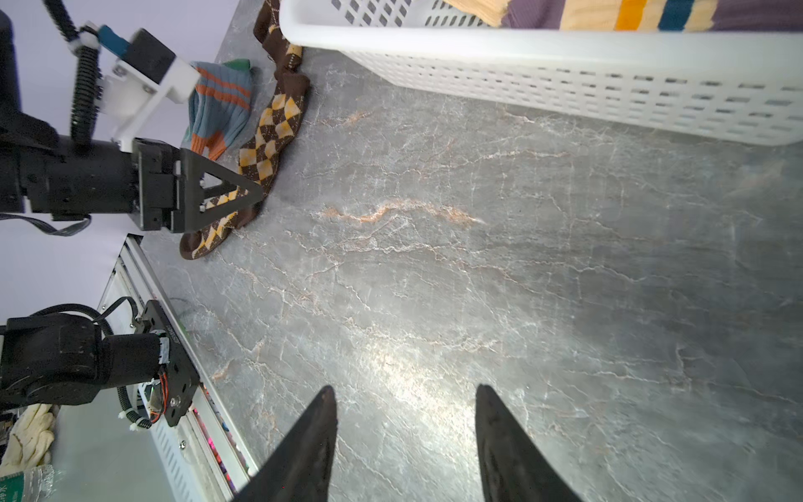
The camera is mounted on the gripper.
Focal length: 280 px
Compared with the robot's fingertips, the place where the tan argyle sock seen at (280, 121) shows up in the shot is higher.
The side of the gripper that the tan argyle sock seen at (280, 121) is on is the left.
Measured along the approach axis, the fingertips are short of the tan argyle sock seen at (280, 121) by 12.5 inches.
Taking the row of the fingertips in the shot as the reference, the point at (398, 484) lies below it.
